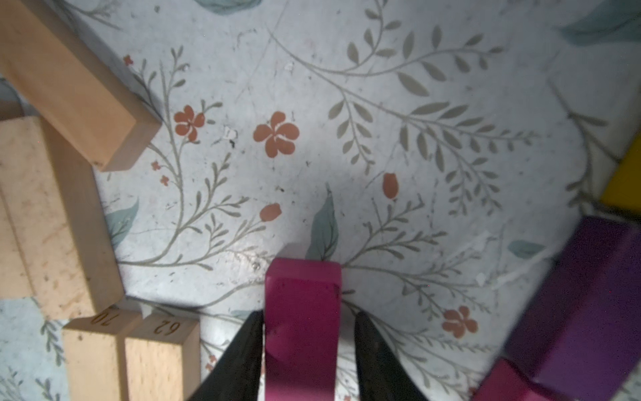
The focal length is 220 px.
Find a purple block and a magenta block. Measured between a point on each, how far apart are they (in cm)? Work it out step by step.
Purple block: pixel (573, 344), depth ≈ 7.7 cm
Magenta block: pixel (301, 283), depth ≈ 7.9 cm
Gap in the image plane ≈ 9.6 cm
Depth gap = 7.9 − 7.7 = 0.2 cm
Straight-line distance = √(gap in the image plane² + depth gap²) = √(9.6² + 0.2²) = 9.6 cm
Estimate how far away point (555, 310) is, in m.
0.08
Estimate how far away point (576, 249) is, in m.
0.08
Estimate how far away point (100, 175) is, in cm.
9.8
